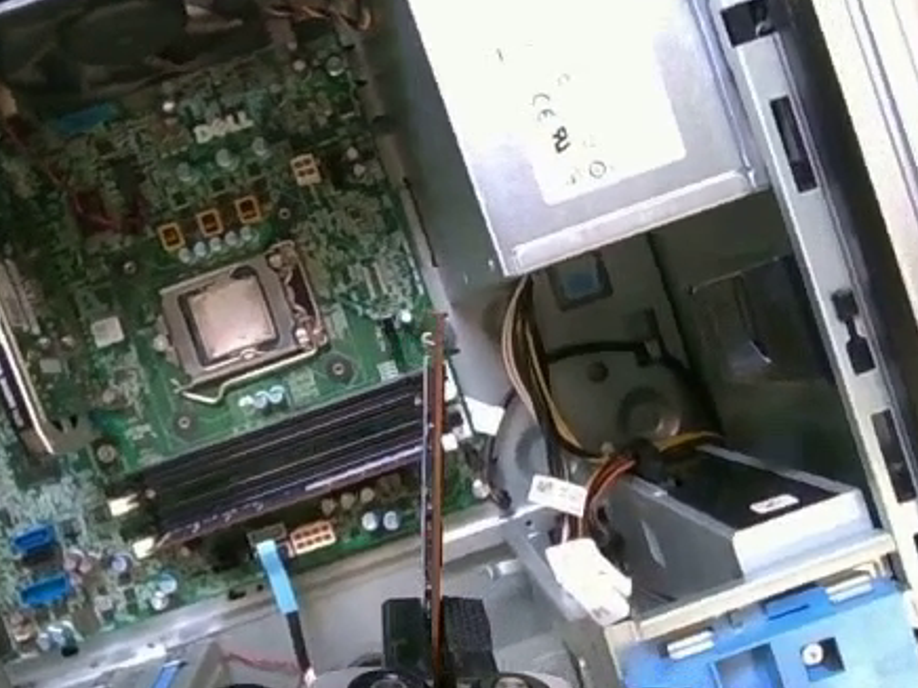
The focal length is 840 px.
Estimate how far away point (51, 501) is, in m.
0.384
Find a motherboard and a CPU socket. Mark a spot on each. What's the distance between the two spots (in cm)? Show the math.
Motherboard: at (146, 304), depth ≈ 38.2 cm
CPU socket: at (241, 316), depth ≈ 37.7 cm
Gap in the image plane ≈ 4.5 cm
Depth gap = 38.2 − 37.7 = 0.5 cm
Distance = √(gap in the image plane² + depth gap²) = √(4.5² + 0.5²) = 4.5 cm
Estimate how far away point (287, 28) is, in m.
0.348
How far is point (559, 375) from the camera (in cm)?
39.4
